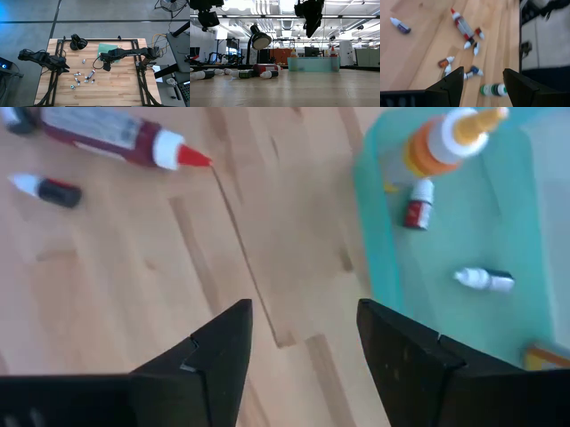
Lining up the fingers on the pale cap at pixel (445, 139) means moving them 79 millimetres to the right and 66 millimetres up.
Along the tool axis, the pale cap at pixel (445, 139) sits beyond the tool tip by 79 millimetres.
